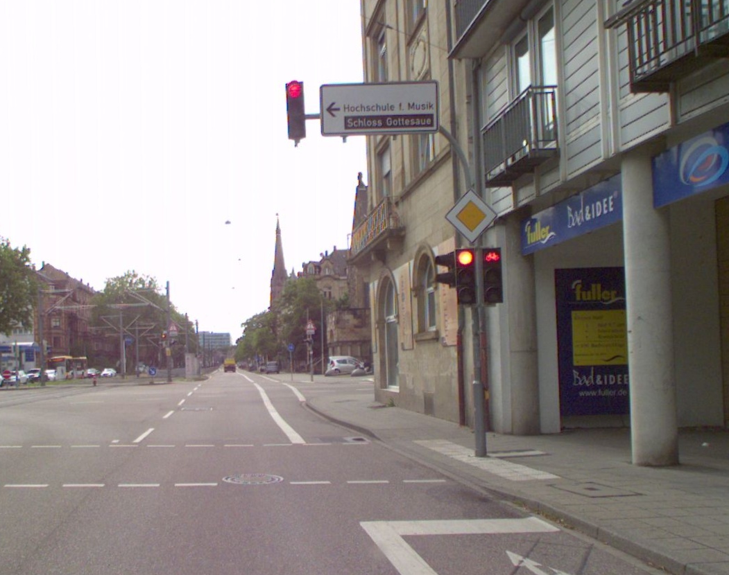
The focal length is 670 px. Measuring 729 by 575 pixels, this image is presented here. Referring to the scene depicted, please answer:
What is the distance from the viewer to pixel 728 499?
272 inches

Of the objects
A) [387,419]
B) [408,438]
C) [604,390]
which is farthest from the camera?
[387,419]

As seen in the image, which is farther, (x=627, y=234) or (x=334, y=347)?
(x=334, y=347)

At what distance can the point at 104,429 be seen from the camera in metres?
14.4

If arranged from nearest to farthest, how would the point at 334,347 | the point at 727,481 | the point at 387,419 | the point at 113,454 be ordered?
the point at 727,481, the point at 113,454, the point at 387,419, the point at 334,347

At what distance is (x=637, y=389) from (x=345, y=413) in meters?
10.2

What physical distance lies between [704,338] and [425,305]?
232 inches

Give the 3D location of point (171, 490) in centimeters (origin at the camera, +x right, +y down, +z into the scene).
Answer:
(-223, 230, 727)

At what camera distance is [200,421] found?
17.0 m

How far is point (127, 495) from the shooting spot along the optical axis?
6992 millimetres

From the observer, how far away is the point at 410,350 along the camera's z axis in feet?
59.3

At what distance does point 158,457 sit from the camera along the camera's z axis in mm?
9936

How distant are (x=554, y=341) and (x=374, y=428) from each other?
368cm

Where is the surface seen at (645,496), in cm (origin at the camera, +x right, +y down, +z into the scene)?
(258, 201, 702)

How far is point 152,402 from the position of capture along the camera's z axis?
2498 centimetres

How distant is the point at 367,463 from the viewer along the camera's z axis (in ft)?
31.2

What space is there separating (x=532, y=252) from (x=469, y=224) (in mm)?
2791

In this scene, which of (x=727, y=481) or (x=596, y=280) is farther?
(x=596, y=280)

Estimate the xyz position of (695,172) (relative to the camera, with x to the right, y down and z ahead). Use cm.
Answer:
(354, -121, 873)

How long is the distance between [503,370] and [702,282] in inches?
152

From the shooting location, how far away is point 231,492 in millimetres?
7264

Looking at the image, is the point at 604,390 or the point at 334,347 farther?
the point at 334,347

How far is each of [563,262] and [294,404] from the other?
12919mm
